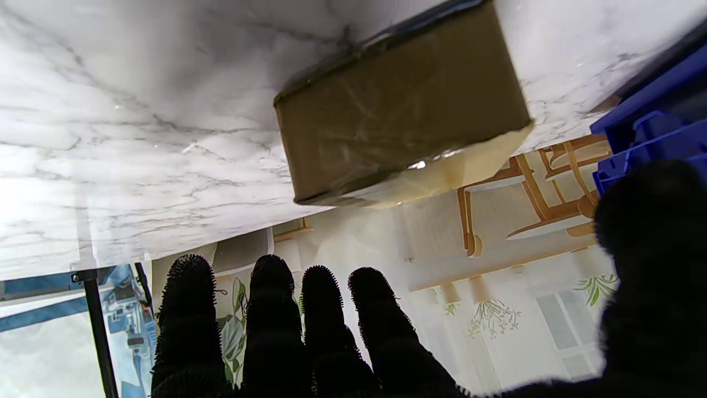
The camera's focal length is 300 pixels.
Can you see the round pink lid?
Nope
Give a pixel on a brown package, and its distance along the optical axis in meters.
(x=400, y=113), 0.098 meters
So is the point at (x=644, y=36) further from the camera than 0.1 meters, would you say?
Yep
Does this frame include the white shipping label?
Nope
